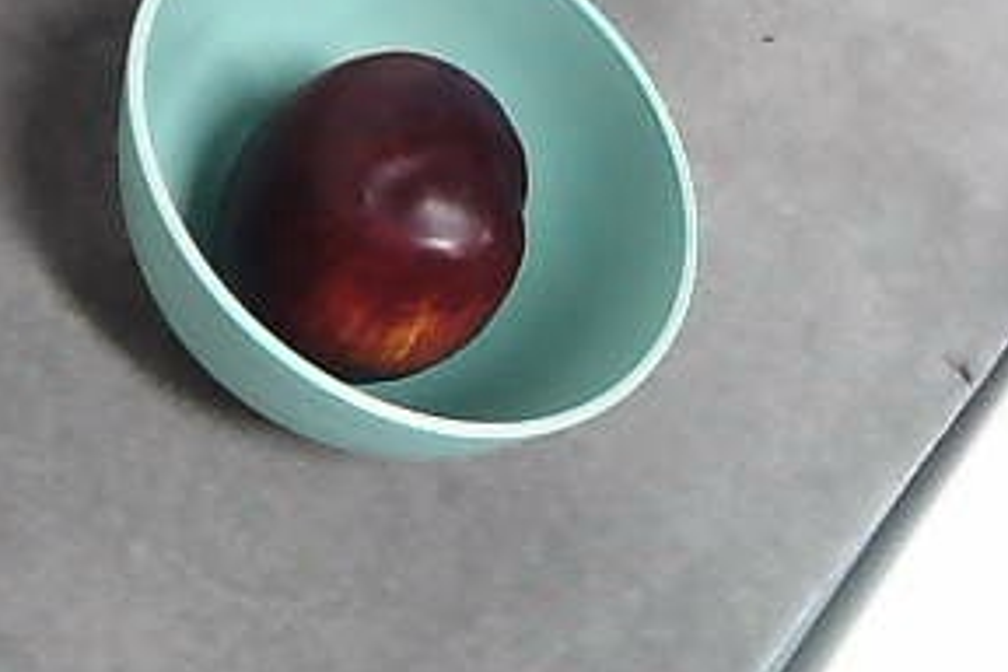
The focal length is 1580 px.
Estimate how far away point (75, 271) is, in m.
0.325
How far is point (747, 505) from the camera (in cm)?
37.9
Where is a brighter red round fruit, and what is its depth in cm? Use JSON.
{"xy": [376, 204], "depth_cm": 29.5}
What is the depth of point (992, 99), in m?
0.484
